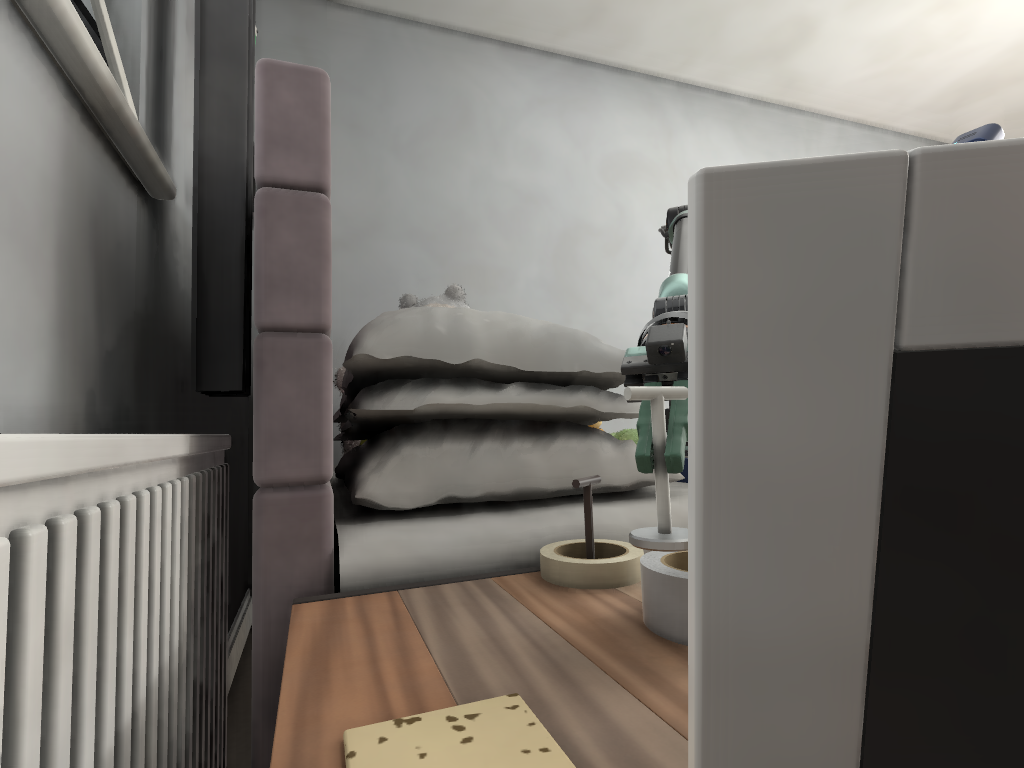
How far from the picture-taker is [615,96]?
2.612 m

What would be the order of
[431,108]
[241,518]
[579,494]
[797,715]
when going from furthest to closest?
[431,108]
[241,518]
[579,494]
[797,715]

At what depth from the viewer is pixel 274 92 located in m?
0.588

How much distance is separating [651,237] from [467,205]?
0.928 meters

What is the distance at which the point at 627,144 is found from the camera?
2611 millimetres

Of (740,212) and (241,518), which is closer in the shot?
(740,212)

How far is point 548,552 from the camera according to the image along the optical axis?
0.582 metres

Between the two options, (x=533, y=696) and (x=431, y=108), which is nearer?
(x=533, y=696)

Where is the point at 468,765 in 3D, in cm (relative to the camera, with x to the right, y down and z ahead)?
(-2.0, 17.9, 25.1)

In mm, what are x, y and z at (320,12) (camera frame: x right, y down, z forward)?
(-770, -1494, 2152)

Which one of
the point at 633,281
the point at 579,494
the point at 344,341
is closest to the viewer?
the point at 579,494

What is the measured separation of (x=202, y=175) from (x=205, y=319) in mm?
214

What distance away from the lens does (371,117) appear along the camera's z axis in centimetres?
218.6

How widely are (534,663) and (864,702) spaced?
26.8 centimetres

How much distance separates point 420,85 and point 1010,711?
101.55 inches

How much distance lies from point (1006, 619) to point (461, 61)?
2683mm

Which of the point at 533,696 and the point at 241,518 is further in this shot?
the point at 241,518

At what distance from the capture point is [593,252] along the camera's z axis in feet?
8.172

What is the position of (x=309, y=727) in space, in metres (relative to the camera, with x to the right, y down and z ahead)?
(-0.113, 0.191, 0.298)

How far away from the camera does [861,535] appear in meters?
0.126

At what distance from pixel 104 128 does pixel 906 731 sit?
823 millimetres

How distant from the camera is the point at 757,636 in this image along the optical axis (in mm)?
135

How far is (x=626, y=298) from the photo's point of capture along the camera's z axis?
2.531 meters
